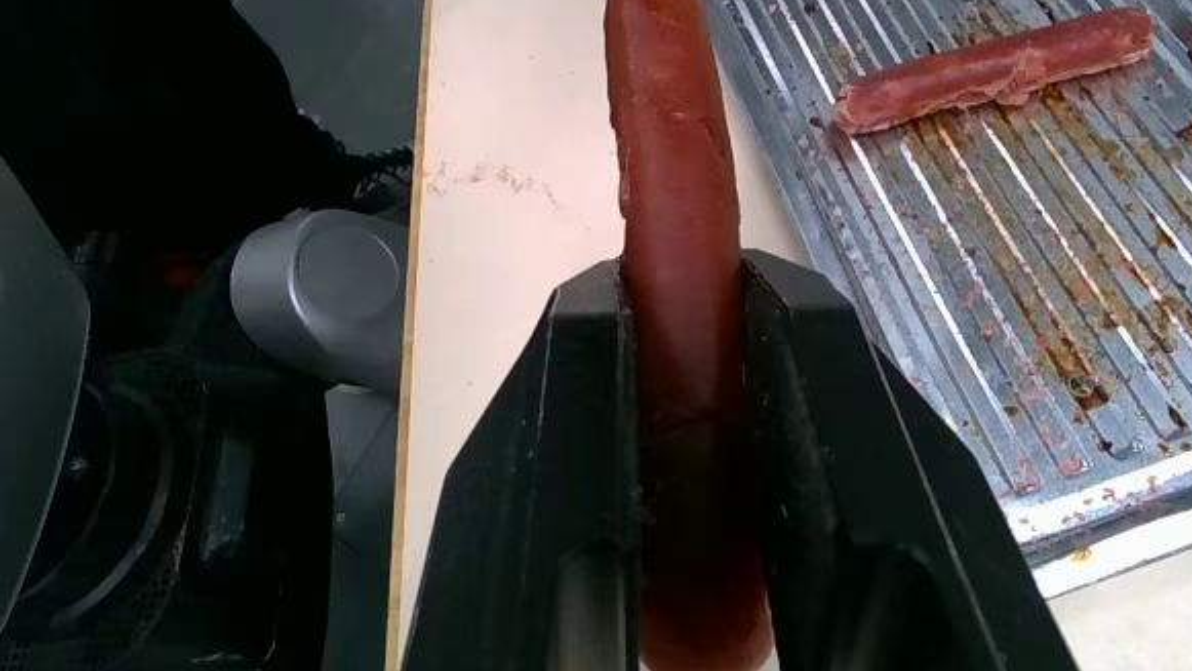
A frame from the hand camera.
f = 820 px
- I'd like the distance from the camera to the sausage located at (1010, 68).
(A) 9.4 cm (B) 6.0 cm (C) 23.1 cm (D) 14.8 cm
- (C) 23.1 cm
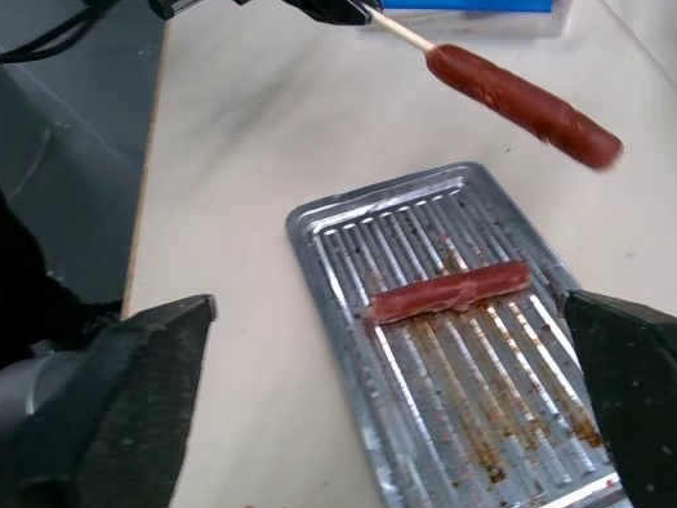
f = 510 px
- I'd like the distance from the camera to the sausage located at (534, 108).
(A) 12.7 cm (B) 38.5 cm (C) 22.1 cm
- (C) 22.1 cm
